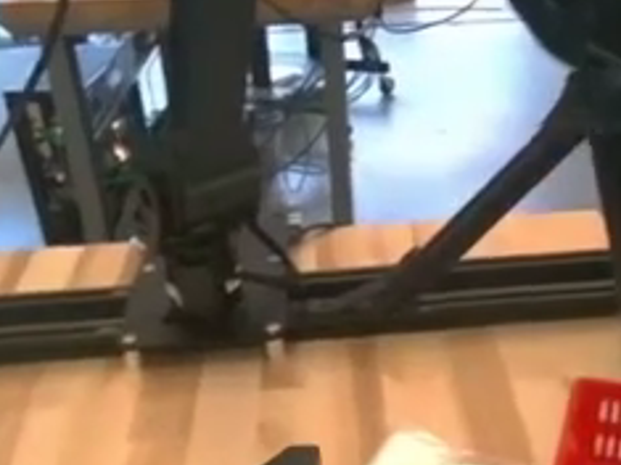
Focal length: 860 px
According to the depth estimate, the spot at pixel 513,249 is 2.5 ft from the camera.
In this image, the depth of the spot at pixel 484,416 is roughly 1.9 ft.
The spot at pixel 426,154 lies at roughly 9.8 ft from the camera.
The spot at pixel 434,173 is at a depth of 9.3 ft.
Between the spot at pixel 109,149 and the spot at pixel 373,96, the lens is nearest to the spot at pixel 109,149.
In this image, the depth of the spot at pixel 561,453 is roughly 1.5 ft.
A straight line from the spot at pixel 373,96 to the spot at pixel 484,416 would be 10.1 ft long.
